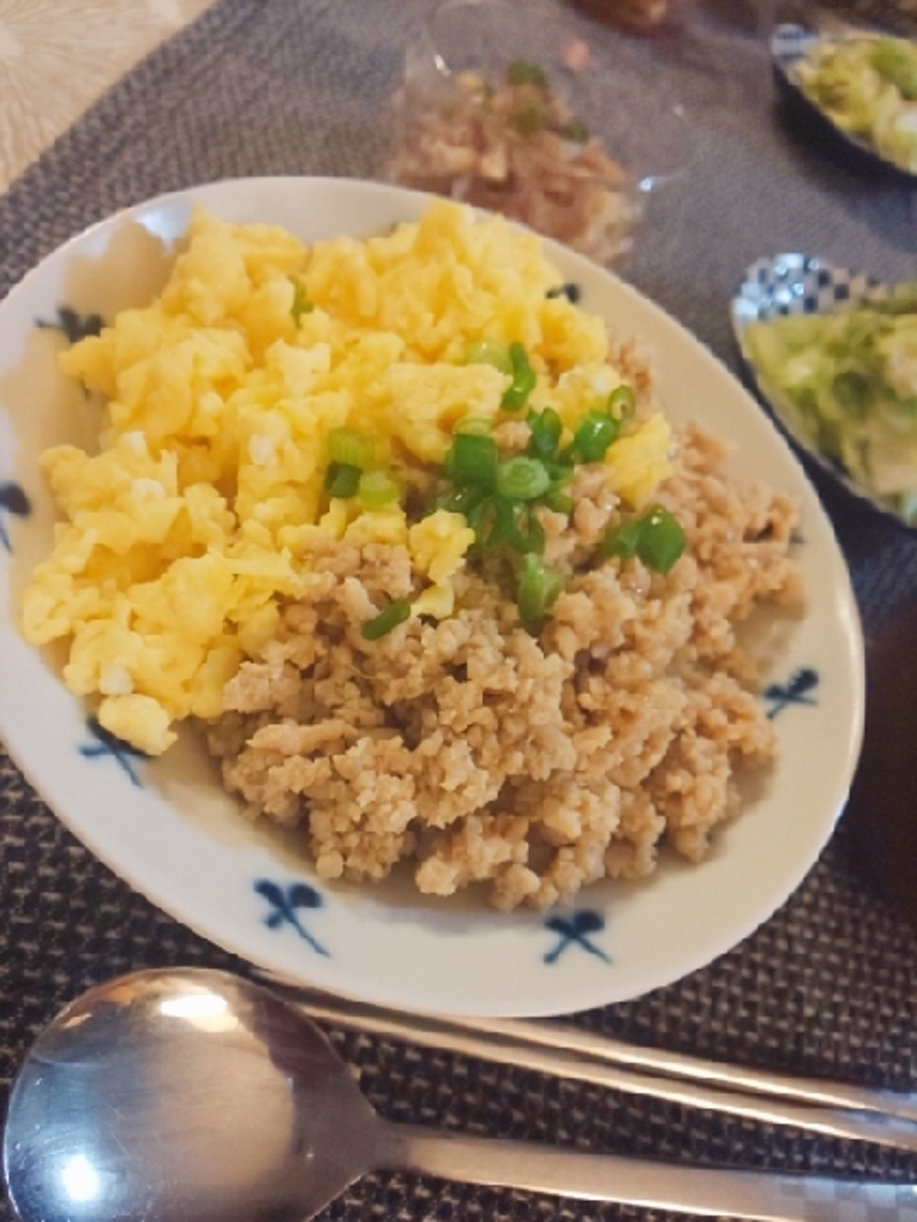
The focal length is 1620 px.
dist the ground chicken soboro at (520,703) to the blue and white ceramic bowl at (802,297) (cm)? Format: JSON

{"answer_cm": 22.4}

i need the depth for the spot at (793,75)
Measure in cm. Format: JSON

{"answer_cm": 61.0}

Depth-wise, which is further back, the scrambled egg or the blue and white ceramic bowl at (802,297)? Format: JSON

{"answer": "blue and white ceramic bowl"}

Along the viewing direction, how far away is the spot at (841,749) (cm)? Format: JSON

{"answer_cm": 36.5}

